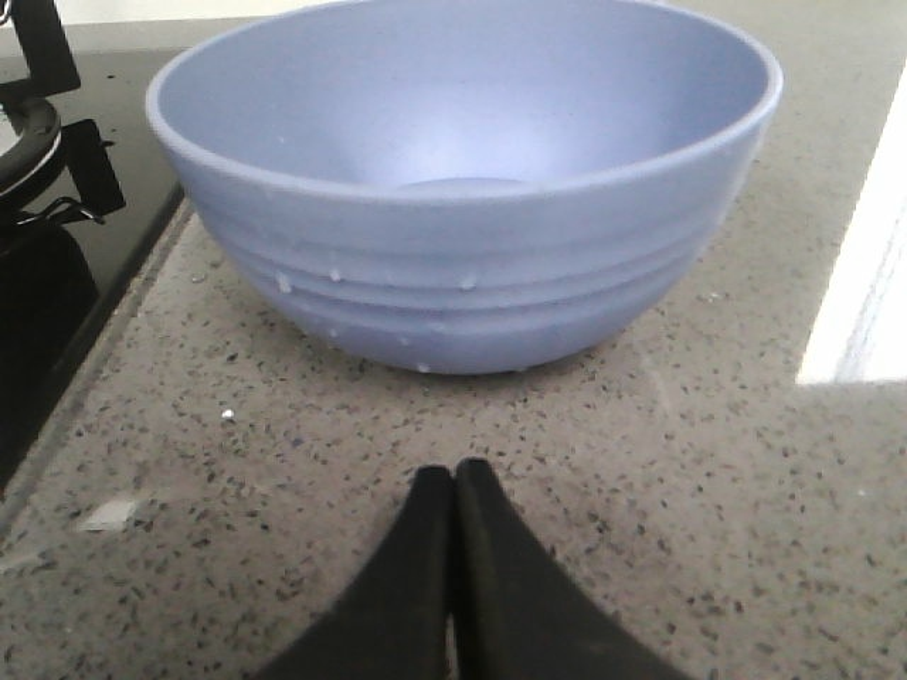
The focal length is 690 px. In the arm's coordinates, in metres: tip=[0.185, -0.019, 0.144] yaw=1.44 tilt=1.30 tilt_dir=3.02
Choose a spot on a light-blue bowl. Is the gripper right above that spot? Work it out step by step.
Light-blue bowl: at (376, 225)
Going straight down, the gripper lands at: (470, 613)
Gap right in the picture: about -0.012 m
Gap up in the picture: about 0.031 m
Picture right, in the arm's axes = (cos(yaw), sin(yaw)) = (cos(1.44), sin(1.44)) = (0.130, 0.991)
Picture up, in the arm's axes = (-sin(yaw), cos(yaw)) = (-0.991, 0.130)
Move = gap right * picture right + gap up * picture up = -0.012 * (0.130, 0.991) + 0.031 * (-0.991, 0.130) = (-0.032, -0.008) m
New position = tip + move = (0.185, -0.019) + (-0.032, -0.008) = (0.153, -0.027) m
Distance to move = sqrt((-0.032)^2 + (-0.008)^2) = 0.033 m
Lined up (within 0.02 m)? 0.033 >= 0.02, so no
